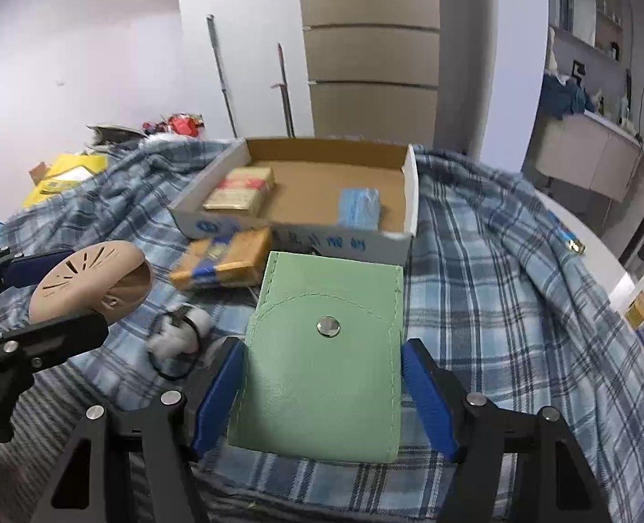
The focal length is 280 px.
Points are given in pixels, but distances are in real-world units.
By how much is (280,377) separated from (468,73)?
1.609m

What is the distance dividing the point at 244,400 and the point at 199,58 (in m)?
1.987

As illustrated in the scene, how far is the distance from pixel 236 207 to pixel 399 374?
232 mm

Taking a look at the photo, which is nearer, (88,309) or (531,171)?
(88,309)

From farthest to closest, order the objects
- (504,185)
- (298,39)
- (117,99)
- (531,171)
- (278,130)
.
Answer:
1. (117,99)
2. (278,130)
3. (298,39)
4. (531,171)
5. (504,185)

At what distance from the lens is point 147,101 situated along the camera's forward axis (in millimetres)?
2259

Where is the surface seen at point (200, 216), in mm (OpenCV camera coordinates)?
(-116, -44, 250)

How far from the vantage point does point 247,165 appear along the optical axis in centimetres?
38.8

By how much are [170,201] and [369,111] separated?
0.942m

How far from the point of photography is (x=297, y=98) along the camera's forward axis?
4.424ft

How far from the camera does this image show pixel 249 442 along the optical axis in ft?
0.295

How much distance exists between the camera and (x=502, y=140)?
99.4 centimetres

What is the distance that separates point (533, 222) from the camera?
0.226 m

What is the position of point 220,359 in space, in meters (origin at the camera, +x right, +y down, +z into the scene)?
(-0.037, 0.035, 0.092)

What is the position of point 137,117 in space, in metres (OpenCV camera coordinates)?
(-1.967, -1.554, 2.238)

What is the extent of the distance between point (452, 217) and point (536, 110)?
1142 millimetres

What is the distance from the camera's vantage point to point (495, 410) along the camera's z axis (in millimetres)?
63

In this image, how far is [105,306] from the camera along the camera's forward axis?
93 mm

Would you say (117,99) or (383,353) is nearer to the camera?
(383,353)

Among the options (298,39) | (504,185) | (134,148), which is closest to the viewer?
(504,185)

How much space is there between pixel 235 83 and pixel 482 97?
140.6 centimetres

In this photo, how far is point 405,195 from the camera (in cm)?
31.2

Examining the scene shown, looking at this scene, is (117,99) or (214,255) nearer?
(214,255)
